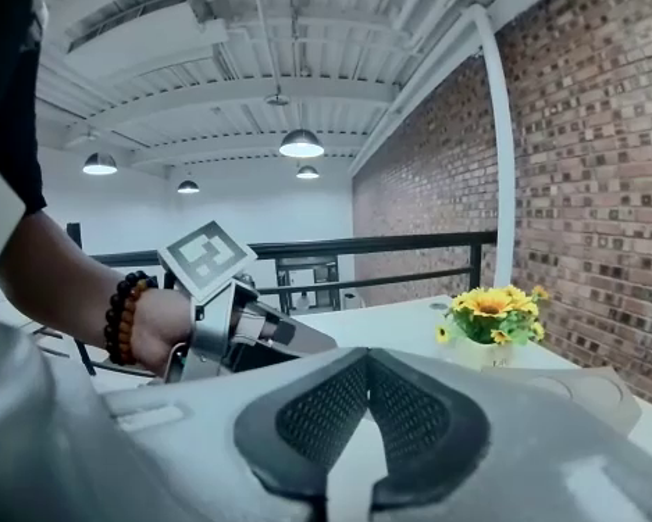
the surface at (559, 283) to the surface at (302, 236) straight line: 17 ft.
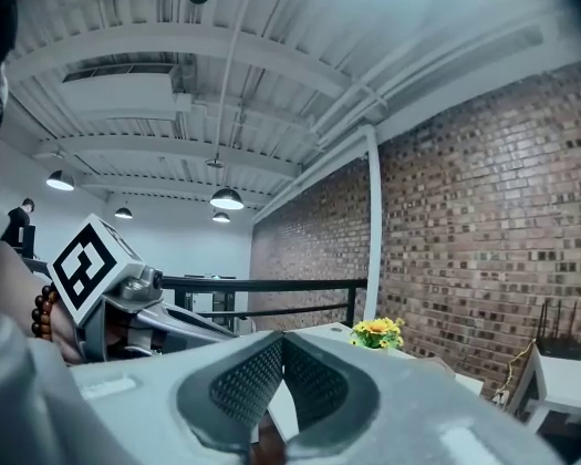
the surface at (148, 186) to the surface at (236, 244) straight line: 10 ft.
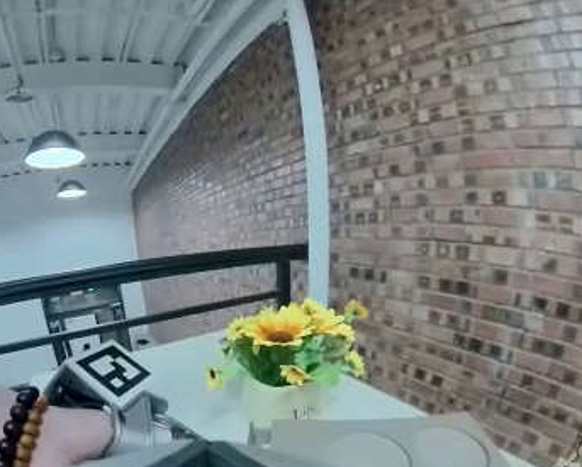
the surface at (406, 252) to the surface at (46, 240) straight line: 18 ft.
